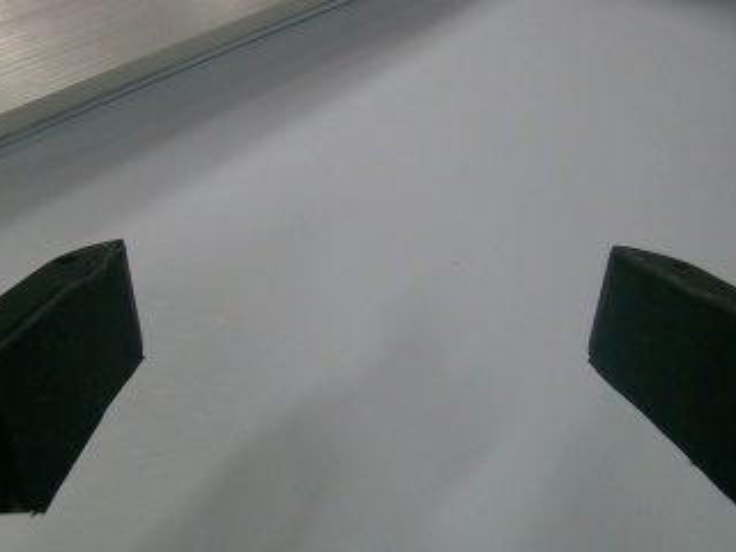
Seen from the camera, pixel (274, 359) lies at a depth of 159 mm.
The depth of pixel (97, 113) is 218 mm.
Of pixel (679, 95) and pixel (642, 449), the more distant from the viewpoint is pixel (679, 95).
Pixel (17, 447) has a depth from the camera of 60 mm.
